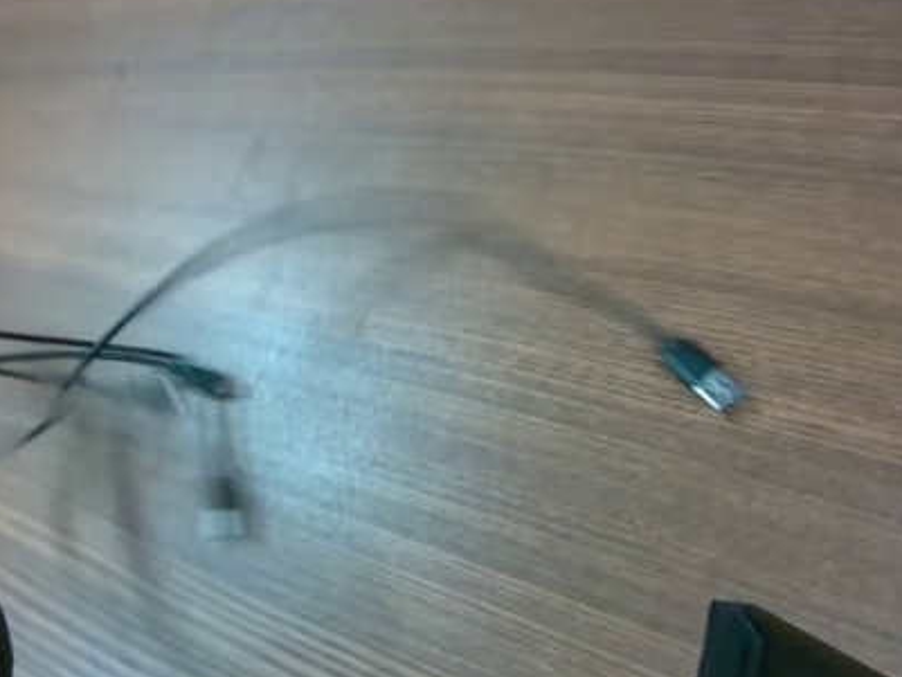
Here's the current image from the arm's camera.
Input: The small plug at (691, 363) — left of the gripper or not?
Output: no
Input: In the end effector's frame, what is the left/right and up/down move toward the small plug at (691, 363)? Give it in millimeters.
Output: right: 126 millimeters, down: 45 millimeters
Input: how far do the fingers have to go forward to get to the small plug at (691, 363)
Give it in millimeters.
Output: roughly 189 millimeters
